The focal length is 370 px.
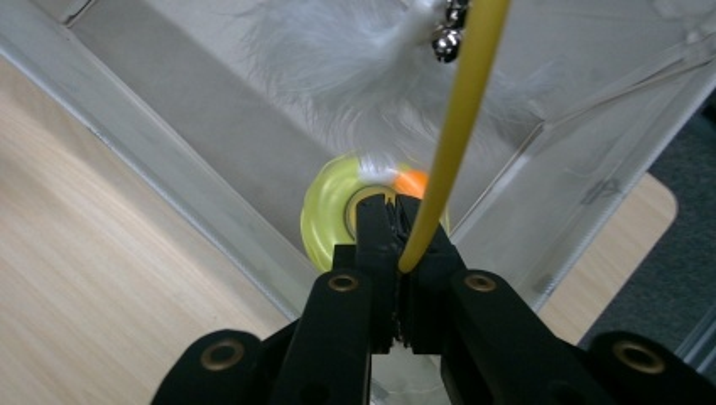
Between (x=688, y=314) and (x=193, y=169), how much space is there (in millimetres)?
1278

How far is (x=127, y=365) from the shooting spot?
0.362m

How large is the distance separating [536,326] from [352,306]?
0.103ft

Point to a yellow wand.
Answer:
(460, 118)

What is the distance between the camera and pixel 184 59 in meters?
0.379

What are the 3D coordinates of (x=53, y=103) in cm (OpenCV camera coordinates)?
(-31.9, -10.3, 38.2)

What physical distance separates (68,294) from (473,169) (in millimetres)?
428

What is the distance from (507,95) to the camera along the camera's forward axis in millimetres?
374

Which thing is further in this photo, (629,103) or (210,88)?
(210,88)

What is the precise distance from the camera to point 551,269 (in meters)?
0.182

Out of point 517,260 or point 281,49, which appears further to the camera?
point 281,49

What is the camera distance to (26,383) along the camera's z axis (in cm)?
36.1

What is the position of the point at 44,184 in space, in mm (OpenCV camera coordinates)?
(-322, -18, 376)

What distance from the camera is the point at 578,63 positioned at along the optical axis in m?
0.289

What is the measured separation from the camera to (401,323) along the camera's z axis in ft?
0.293

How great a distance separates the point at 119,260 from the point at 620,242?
508 millimetres

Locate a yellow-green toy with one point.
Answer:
(333, 210)

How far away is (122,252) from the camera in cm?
37.0

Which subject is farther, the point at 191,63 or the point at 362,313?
the point at 191,63
